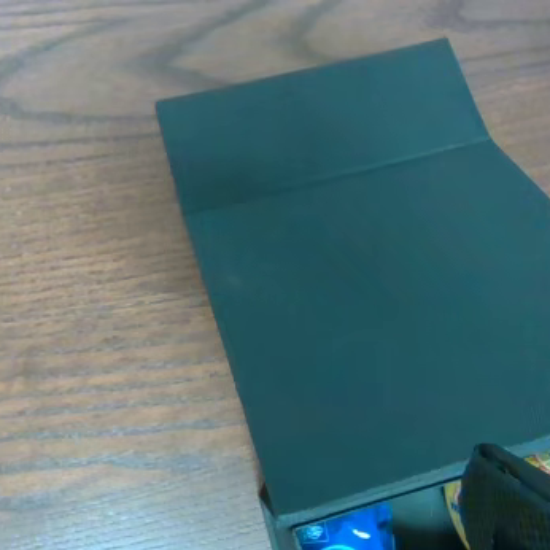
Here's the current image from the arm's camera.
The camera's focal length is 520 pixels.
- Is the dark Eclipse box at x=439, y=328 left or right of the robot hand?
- Right for the dark Eclipse box.
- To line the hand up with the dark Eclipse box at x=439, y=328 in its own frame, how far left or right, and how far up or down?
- You'd move 106 mm to the right and 54 mm down.
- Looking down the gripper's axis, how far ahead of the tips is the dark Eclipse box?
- About 142 mm, forward only.
